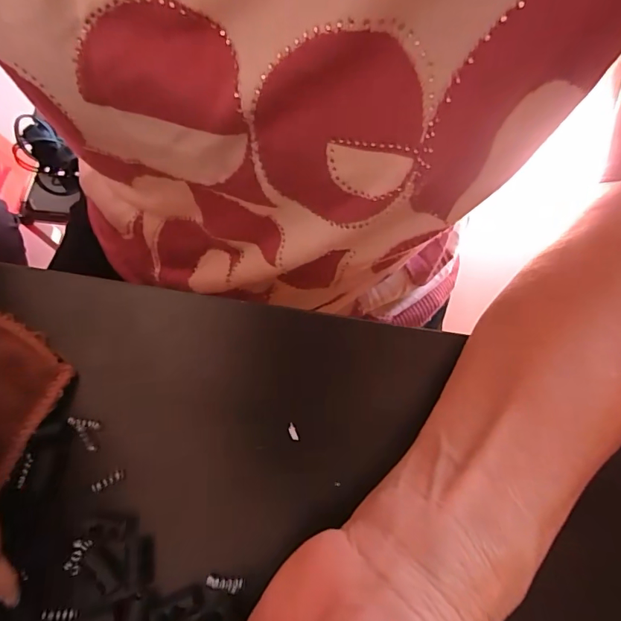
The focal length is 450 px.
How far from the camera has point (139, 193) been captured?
28.7cm

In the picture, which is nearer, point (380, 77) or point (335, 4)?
point (335, 4)

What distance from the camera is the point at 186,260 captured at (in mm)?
323

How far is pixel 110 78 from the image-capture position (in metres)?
0.184

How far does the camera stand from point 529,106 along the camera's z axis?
0.571 feet

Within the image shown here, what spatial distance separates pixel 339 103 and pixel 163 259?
0.206 m

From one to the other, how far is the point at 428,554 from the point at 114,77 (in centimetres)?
21.0

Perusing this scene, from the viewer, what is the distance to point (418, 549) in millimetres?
134

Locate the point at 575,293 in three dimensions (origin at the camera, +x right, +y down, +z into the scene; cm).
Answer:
(10.7, -0.7, 18.1)

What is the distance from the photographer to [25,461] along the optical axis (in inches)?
7.87

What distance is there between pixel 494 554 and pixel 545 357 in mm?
72

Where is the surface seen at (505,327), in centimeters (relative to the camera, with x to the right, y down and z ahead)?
(8.2, 0.7, 18.8)

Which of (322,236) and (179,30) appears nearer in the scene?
(179,30)

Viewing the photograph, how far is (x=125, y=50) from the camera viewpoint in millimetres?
175

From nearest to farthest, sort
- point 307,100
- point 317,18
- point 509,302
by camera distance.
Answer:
point 317,18
point 307,100
point 509,302

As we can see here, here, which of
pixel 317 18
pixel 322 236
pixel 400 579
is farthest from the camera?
pixel 322 236

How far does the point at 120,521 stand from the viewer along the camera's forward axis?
0.194m

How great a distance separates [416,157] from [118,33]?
12.5 cm

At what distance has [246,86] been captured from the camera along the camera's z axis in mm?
172

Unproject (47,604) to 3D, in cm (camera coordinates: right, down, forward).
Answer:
(-10.9, 12.2, 18.5)

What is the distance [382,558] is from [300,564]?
3.3cm

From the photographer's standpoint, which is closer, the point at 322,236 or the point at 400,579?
the point at 400,579

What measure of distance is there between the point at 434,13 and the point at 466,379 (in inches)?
5.34
